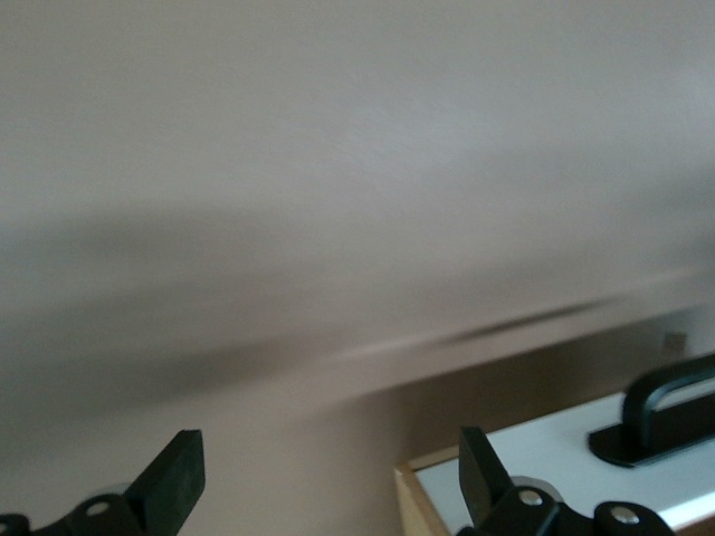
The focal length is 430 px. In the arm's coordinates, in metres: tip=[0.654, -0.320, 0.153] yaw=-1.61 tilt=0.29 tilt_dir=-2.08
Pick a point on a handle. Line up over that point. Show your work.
Handle: pixel (646, 391)
Going straight down, the gripper lands at: (290, 315)
Gap right in the image ≈ 0.205 m
Gap up in the image ≈ -0.035 m
Image right, in the arm's axes = (cos(yaw), sin(yaw)) = (cos(-1.61), sin(-1.61)) = (-0.039, -0.999)
Image up, in the arm's axes = (-sin(yaw), cos(yaw)) = (0.999, -0.039)
Move = gap right * image right + gap up * image up = 0.205 * (-0.039, -0.999) + (-0.035) * (0.999, -0.039) = (-0.043, -0.203) m
Goal = tip + move = (0.654, -0.320) + (-0.043, -0.203) = (0.611, -0.523) m
Length of the move = sqrt((-0.043)^2 + (-0.203)^2) = 0.208 m
Lined up already (within 0.02 m)? 0.208 >= 0.02, so no
